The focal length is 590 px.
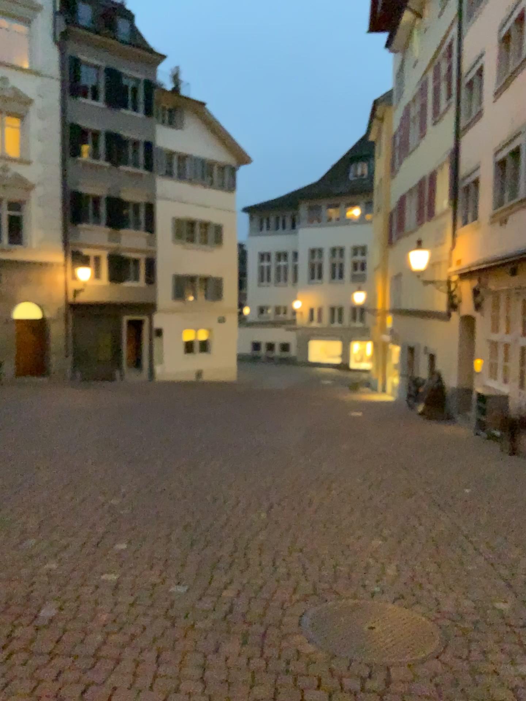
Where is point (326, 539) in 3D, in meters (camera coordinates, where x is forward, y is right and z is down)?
(4.46, 0.49, 1.49)

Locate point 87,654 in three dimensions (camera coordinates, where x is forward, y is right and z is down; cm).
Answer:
(262, -78, 139)

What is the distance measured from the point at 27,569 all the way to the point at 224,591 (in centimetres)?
122

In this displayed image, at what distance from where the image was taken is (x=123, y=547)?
404 cm

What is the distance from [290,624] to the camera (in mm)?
3020

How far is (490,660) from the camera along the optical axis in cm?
277

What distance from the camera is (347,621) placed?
309 centimetres

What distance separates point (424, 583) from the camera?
145 inches

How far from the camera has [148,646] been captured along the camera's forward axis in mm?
2719

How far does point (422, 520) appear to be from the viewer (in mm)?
4992

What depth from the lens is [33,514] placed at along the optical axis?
4656mm

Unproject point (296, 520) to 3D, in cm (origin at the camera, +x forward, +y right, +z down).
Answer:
(491, 28, 148)

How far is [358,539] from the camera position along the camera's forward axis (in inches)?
177

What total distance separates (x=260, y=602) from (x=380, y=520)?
199cm
